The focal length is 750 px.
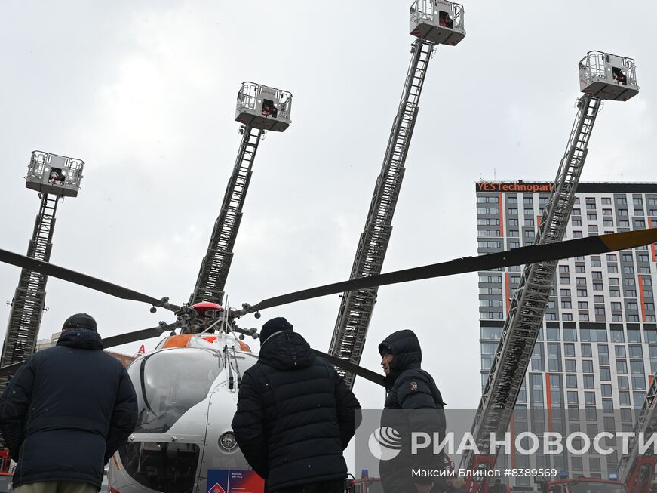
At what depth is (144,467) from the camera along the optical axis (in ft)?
19.6

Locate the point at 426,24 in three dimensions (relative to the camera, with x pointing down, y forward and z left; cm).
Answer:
(-674, 2251, -299)

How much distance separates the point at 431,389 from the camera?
509 cm

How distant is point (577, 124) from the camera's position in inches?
975

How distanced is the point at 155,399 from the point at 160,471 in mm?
623

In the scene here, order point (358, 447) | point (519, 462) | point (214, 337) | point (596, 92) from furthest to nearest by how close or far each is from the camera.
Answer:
point (596, 92), point (519, 462), point (358, 447), point (214, 337)

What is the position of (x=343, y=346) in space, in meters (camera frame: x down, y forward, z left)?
(3.33, 25.20, -0.52)

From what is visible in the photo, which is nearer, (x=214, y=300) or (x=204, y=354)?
(x=204, y=354)

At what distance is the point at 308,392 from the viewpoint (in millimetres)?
4302

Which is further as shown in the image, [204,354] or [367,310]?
[367,310]

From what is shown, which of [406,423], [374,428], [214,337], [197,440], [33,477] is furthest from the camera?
[374,428]

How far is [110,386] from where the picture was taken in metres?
4.21

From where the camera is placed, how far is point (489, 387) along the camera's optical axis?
2733 centimetres

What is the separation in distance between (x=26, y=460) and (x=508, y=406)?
82.8 ft

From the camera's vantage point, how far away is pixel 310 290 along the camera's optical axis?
7836 mm

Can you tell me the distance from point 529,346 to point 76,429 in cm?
2429

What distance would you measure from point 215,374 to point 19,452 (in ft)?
8.63

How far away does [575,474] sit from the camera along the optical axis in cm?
1430

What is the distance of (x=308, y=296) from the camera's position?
8015mm

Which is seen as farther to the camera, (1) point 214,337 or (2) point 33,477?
(1) point 214,337

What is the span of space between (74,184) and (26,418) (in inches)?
919

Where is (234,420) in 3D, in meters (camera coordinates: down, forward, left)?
(0.98, 4.28, 0.53)

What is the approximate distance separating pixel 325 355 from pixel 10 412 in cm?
363
